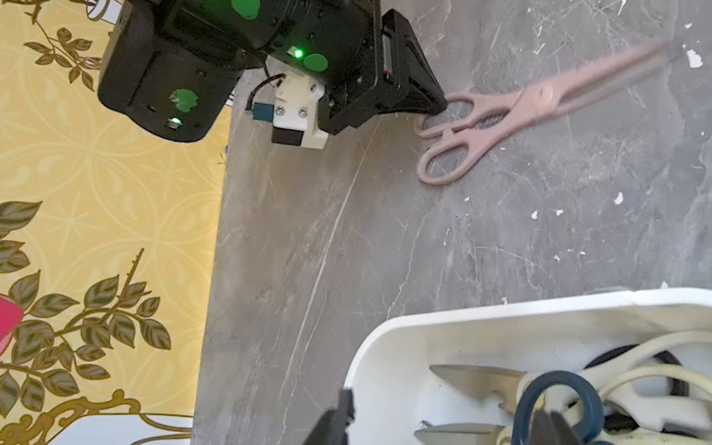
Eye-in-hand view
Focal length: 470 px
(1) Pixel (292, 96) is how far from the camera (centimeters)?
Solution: 33.6 cm.
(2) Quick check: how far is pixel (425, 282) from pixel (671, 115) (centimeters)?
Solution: 19.7 cm.
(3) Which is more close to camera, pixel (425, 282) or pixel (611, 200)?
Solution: Pixel (611, 200).
